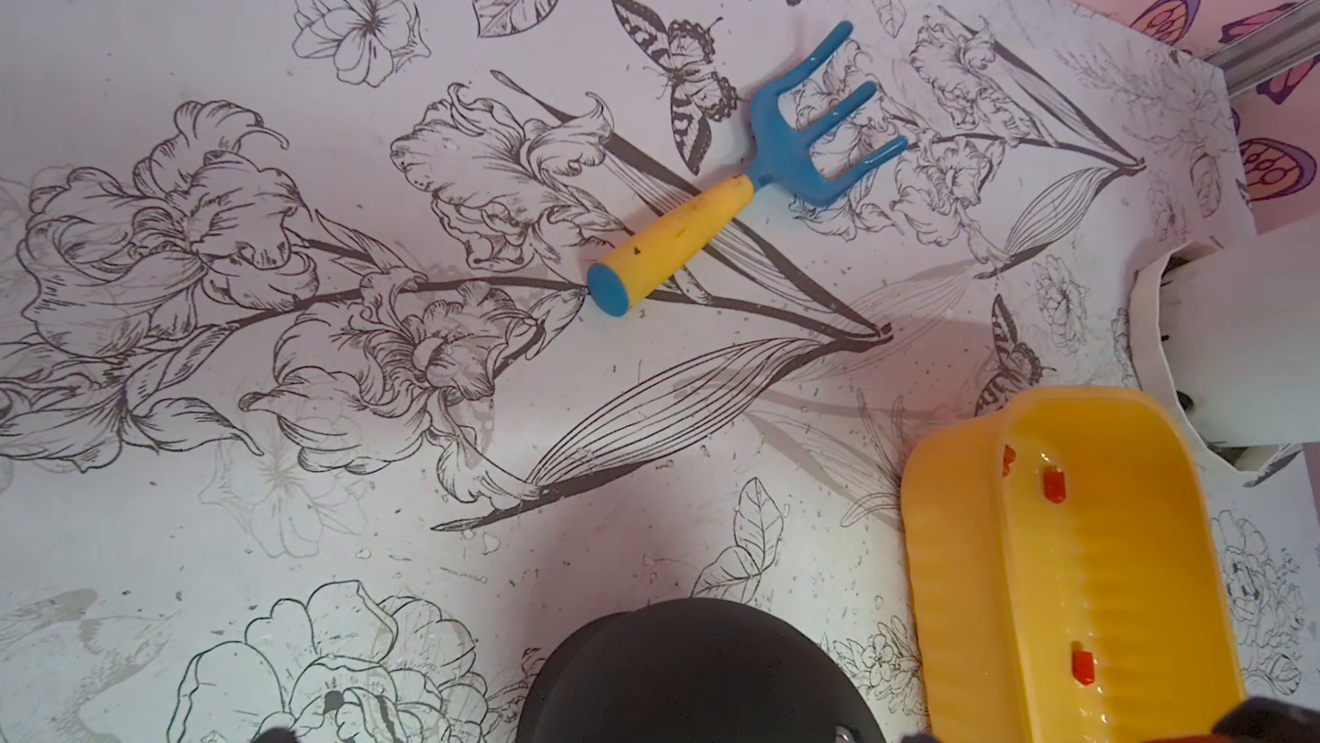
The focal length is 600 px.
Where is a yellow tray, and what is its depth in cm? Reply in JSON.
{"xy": [1039, 580], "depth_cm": 36.1}
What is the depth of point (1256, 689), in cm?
43.0
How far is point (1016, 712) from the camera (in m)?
0.257
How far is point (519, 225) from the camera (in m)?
0.271
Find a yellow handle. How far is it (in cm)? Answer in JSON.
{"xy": [645, 260], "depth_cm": 26.5}
